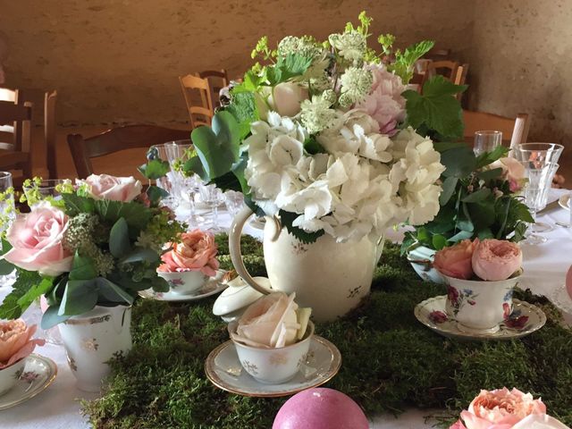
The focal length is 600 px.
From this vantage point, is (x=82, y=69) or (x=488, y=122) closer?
(x=488, y=122)

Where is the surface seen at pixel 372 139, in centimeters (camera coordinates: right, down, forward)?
(10, -9, 73)

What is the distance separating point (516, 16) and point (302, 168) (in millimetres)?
4753

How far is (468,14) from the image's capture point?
18.7 ft

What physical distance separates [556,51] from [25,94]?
453cm

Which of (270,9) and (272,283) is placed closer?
(272,283)

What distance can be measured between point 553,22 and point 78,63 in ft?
13.5

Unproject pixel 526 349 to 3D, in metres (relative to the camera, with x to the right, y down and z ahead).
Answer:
(0.34, 0.19, 0.84)

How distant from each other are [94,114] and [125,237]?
5479 mm

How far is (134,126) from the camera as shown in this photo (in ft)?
6.68

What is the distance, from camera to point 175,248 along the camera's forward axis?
1.05 metres

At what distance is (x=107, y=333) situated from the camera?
2.69 ft

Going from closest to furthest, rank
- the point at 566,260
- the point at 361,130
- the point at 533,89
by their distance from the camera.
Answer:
1. the point at 361,130
2. the point at 566,260
3. the point at 533,89

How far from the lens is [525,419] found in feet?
1.42

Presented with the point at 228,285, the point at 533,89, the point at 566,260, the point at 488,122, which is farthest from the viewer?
the point at 533,89

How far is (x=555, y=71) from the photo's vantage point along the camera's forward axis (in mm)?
4426

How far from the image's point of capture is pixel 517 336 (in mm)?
854

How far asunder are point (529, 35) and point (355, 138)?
4.54 m

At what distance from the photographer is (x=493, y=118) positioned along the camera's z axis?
2.42 m

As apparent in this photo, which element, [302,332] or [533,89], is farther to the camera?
[533,89]

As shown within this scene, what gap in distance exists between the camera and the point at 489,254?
0.84m

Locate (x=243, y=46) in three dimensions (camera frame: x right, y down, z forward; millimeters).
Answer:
(-411, -1620, 5812)

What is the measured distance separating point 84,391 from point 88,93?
17.8 feet
